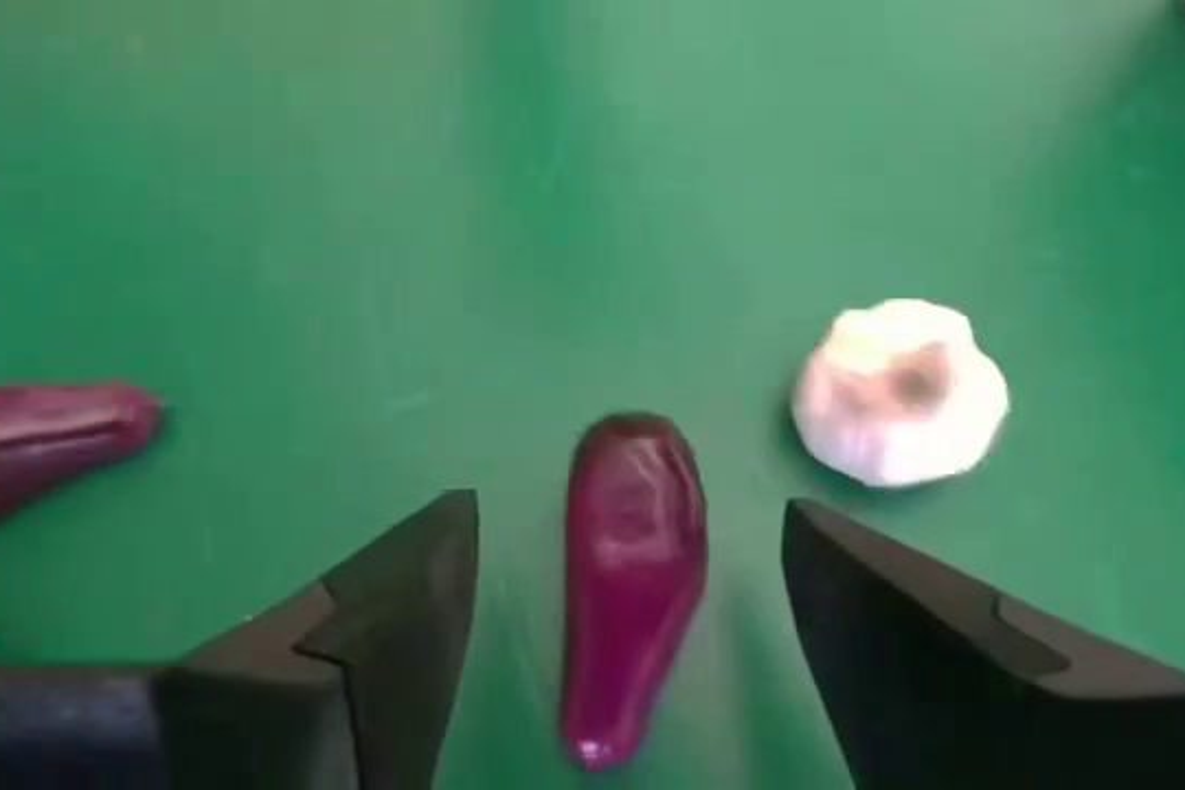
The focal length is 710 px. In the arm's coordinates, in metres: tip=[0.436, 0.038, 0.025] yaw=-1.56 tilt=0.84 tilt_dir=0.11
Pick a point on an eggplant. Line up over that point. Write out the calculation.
Eggplant: at (630, 576)
Where the gripper would land: (638, 529)
Error right in the image ~ -0.001 m
Error up in the image ~ -0.006 m
Image right, in the arm's axes = (cos(yaw), sin(yaw)) = (cos(-1.56), sin(-1.56)) = (0.011, -1.000)
Image up, in the arm's axes = (-sin(yaw), cos(yaw)) = (1.000, 0.011)
Move = error right * image right + error up * image up = -0.001 * (0.011, -1.000) + (-0.006) * (1.000, 0.011) = (-0.006, 0.001) m
Goal = tip + move = (0.436, 0.038) + (-0.006, 0.001) = (0.430, 0.039) m
Length of the move = sqrt((-0.006)**2 + 0.001**2) = 0.006 m
Already lined up (within 0.02 m)? 0.006 < 0.02, so yes
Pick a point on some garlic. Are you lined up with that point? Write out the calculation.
Garlic: at (900, 393)
Where the gripper would land: (638, 529)
Error right in the image ~ 0.044 m
Error up in the image ~ 0.022 m
Image right, in the arm's axes = (cos(yaw), sin(yaw)) = (cos(-1.56), sin(-1.56)) = (0.011, -1.000)
Image up, in the arm's axes = (-sin(yaw), cos(yaw)) = (1.000, 0.011)
Move = error right * image right + error up * image up = 0.044 * (0.011, -1.000) + 0.022 * (1.000, 0.011) = (0.022, -0.044) m
Goal = tip + move = (0.436, 0.038) + (0.022, -0.044) = (0.458, -0.006) m
Length of the move = sqrt(0.022**2 + (-0.044)**2) = 0.049 m
Lined up (within 0.02 m)? 0.049 >= 0.02, so no
